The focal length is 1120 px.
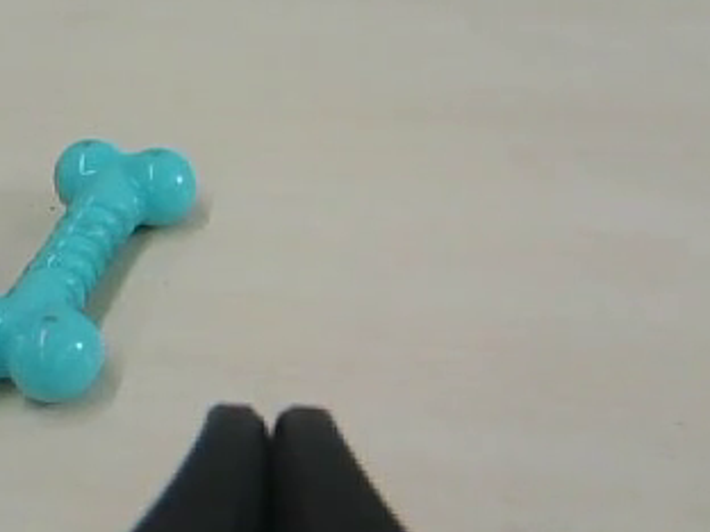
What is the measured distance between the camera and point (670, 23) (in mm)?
634

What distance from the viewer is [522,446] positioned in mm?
377

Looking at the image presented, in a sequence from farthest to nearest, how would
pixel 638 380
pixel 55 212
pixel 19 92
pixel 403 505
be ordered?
pixel 19 92 → pixel 55 212 → pixel 638 380 → pixel 403 505

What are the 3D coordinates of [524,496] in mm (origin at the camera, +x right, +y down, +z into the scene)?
(52, 71, 360)

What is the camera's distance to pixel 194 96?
55.0 centimetres

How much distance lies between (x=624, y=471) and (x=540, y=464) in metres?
0.026

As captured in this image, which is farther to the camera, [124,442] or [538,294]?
[538,294]

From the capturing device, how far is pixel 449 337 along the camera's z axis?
0.417 m

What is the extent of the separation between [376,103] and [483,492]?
24.6cm

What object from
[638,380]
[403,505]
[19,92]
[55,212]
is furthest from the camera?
[19,92]

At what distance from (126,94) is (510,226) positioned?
20.6 cm

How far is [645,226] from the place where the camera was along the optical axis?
478 millimetres

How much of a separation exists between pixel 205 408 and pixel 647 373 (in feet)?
0.507

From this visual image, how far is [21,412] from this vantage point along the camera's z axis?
375mm

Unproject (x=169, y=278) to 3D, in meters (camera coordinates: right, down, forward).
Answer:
(-0.073, 0.005, 0.436)

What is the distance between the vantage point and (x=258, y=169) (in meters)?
0.500

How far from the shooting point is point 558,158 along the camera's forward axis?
51.9 centimetres

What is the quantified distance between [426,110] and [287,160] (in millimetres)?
81

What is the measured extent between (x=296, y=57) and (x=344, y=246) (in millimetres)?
166

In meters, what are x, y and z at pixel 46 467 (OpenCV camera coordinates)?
(-0.099, 0.065, 0.357)

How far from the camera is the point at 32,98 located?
1.788 feet

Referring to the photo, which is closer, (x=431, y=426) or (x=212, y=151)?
(x=431, y=426)

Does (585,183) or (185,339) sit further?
(585,183)
